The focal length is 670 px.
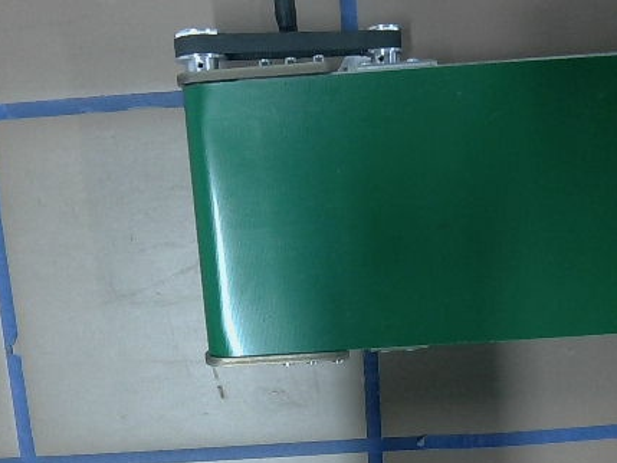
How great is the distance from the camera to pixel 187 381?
445 millimetres

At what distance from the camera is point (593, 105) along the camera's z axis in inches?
13.87

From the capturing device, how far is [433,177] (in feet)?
1.172

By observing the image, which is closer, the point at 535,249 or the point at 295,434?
the point at 535,249

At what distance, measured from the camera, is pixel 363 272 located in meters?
0.362

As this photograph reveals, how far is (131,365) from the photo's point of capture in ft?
1.461

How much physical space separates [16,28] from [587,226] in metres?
0.359

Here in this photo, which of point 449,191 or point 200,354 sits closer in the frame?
point 449,191

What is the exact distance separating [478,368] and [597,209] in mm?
138

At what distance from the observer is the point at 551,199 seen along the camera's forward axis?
0.357 m

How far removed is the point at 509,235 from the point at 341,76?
0.123 meters

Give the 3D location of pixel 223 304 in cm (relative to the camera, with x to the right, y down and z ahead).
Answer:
(-4.7, 4.0, 36.5)

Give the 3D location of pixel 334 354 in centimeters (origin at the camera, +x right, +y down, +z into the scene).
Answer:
(1.4, 6.8, 36.4)

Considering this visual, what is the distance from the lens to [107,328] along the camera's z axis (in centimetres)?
44.3

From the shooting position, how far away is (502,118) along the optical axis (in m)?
0.354

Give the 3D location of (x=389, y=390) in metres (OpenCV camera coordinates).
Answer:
(0.054, 0.107, 0.442)

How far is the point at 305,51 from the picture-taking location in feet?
1.198

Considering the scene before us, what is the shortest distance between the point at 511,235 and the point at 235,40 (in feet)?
0.586

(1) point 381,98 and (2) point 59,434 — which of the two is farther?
(2) point 59,434

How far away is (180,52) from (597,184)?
23.0cm

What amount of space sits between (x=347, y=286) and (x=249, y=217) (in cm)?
6.5
